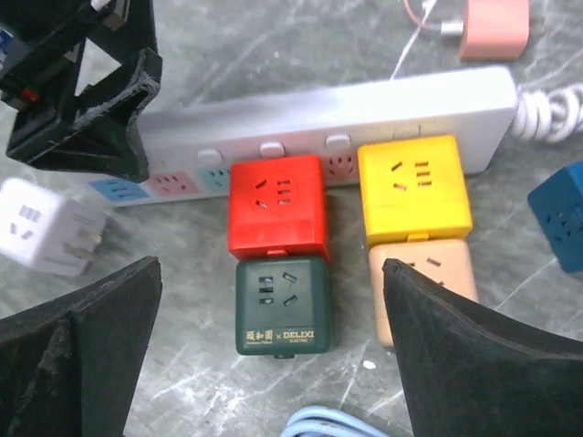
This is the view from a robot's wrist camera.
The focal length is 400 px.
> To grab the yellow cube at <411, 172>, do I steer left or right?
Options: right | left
right
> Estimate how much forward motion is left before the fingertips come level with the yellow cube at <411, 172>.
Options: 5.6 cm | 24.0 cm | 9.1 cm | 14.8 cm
9.1 cm
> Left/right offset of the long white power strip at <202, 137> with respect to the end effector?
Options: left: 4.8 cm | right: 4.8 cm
left: 4.8 cm
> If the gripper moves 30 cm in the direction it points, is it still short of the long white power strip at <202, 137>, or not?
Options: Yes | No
No
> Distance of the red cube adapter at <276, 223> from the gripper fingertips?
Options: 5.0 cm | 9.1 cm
9.1 cm
